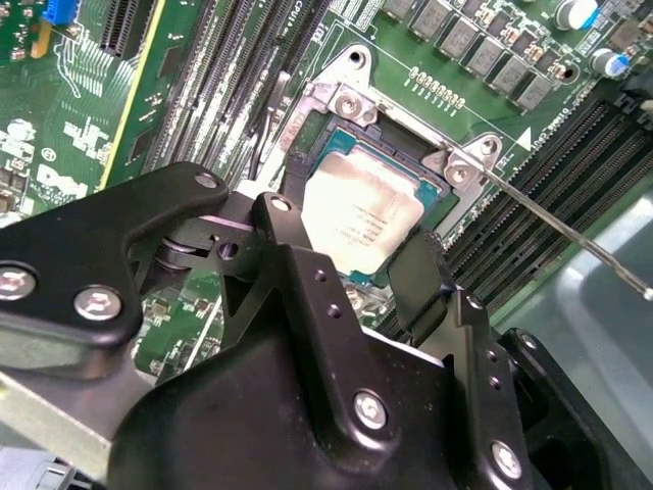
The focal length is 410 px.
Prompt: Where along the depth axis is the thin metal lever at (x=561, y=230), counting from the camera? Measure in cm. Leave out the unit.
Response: 10.6

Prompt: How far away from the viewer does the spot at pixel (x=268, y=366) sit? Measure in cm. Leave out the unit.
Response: 6.9

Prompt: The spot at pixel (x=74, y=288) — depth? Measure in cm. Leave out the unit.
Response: 6.2

